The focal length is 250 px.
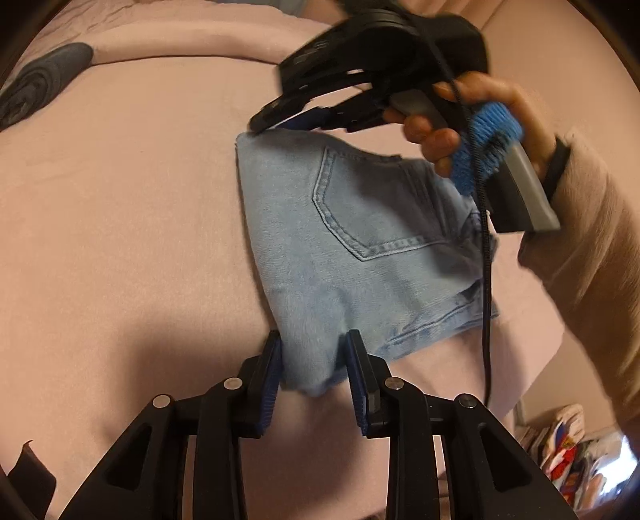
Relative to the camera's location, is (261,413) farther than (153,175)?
No

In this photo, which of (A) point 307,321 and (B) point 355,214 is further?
(B) point 355,214

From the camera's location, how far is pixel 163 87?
0.630 feet

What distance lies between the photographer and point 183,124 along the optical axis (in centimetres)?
17.3

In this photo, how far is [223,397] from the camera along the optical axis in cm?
6.4

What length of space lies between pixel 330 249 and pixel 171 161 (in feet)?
0.46

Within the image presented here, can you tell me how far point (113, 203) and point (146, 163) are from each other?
43 millimetres

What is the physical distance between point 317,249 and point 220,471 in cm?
10.9

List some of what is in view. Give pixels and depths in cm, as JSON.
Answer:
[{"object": "pants", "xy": [352, 240], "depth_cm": 14.0}]

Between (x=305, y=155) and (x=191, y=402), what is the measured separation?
160 millimetres

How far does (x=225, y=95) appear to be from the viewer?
22.2 cm

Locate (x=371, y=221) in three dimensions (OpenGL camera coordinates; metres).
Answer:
(0.033, 0.031, -0.152)

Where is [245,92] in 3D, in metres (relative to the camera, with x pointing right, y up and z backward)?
(-0.092, 0.222, -0.240)

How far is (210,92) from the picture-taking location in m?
0.22

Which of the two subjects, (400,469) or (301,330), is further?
(301,330)

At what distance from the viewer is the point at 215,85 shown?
0.23 m

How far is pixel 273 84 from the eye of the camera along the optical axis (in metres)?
0.28

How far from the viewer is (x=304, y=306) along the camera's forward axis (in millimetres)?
112
